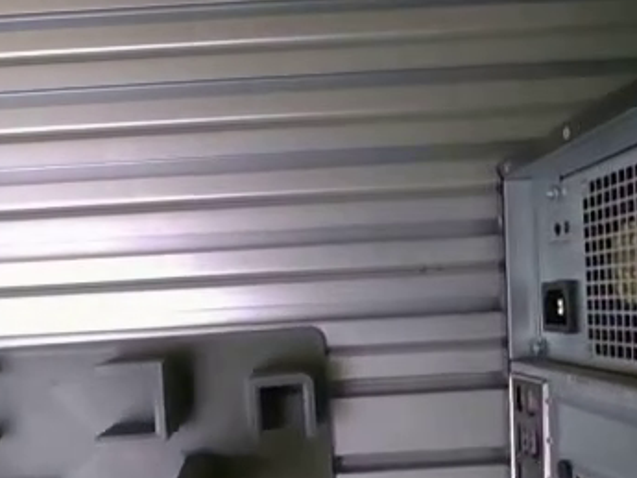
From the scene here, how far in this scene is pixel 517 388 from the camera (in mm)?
362

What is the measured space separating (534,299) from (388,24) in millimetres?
157

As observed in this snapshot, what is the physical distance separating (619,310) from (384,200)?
13.1cm

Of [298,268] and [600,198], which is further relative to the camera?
[298,268]

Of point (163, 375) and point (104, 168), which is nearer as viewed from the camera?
point (163, 375)

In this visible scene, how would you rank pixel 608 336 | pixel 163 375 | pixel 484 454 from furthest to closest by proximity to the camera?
pixel 484 454 → pixel 163 375 → pixel 608 336

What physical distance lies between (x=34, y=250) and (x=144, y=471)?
0.418 ft

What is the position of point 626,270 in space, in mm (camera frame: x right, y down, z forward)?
(117, 13, 288)

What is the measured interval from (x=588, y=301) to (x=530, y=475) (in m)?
0.09

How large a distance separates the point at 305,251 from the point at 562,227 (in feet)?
0.40

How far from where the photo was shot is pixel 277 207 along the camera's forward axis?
0.38 metres

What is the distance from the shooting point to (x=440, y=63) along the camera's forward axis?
389 mm

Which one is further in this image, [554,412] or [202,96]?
[202,96]

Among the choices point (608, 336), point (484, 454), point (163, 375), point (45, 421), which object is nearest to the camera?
point (608, 336)

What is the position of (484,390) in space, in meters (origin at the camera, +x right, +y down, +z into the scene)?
(0.085, 0.078, 0.377)

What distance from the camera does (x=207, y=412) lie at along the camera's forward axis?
359mm

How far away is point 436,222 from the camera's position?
0.38 metres

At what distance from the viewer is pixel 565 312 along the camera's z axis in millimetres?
338

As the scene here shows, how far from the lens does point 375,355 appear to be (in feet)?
1.23

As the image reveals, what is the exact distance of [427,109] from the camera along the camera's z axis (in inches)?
15.23

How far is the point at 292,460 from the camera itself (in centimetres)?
36.2

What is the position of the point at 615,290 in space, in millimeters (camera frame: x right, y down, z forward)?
(115, 21, 293)

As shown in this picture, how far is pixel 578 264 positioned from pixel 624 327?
0.05m
